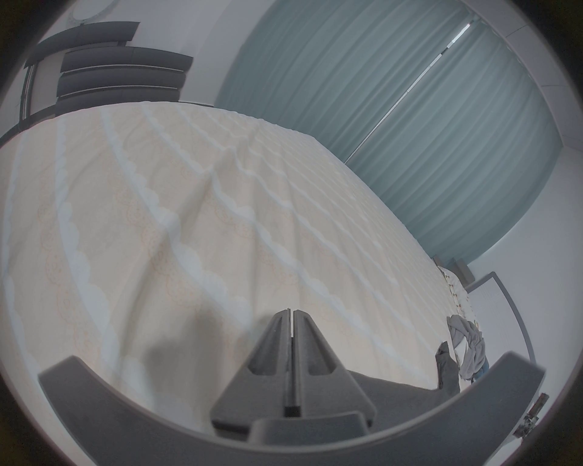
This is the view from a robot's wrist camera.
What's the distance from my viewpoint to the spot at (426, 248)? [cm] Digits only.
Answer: 126.1
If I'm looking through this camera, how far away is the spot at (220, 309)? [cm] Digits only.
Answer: 9.6
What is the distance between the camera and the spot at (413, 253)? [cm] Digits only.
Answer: 59.3
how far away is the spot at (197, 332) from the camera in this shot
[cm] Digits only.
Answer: 7.9
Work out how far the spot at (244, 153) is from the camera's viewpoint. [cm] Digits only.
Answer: 25.8
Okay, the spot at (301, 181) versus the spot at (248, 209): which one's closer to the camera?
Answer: spot at (248, 209)
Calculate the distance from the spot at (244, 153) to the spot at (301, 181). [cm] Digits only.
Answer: 12.4
